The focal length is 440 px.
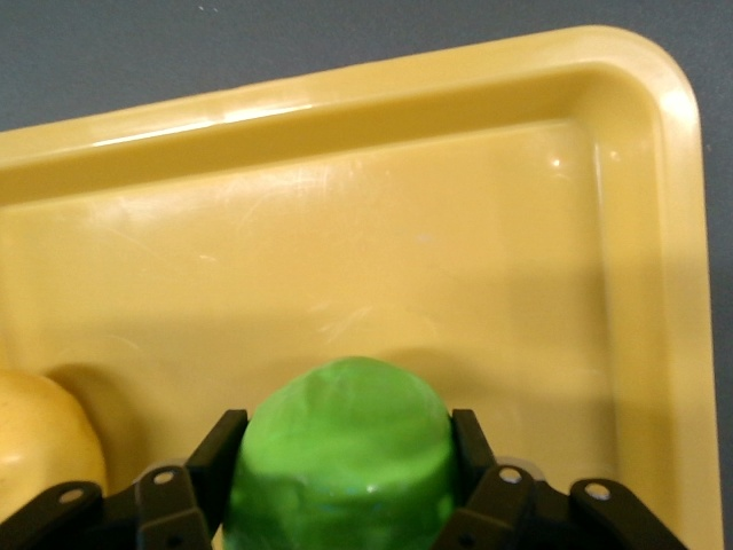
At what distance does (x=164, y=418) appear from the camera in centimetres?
21.1

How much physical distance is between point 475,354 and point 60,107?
22.1 cm

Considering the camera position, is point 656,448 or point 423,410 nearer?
point 423,410

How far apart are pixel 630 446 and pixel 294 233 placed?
0.539ft

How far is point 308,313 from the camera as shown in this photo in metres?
0.195

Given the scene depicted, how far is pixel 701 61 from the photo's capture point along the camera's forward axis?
0.542ft

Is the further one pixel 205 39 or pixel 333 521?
pixel 205 39

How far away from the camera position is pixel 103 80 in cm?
20.0

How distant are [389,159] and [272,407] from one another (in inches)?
4.25

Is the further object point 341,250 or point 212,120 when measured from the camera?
point 341,250

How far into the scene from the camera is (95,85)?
0.201 metres

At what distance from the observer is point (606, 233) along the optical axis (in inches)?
6.89

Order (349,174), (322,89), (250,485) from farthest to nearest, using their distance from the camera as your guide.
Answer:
1. (349,174)
2. (322,89)
3. (250,485)

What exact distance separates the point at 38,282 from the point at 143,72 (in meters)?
0.112

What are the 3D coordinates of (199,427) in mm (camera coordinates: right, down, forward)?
(-80, 72, 209)

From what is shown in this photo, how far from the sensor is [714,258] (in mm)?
174

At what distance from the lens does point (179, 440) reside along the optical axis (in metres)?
0.211

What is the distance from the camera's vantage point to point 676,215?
0.491ft

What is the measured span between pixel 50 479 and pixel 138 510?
0.370ft

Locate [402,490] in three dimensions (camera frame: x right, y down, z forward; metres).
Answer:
(0.008, 0.055, 0.113)

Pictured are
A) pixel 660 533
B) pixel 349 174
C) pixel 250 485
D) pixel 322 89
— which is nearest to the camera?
pixel 660 533

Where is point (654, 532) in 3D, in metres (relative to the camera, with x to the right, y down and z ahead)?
(0.058, 0.052, 0.089)

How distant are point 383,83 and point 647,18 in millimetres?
104
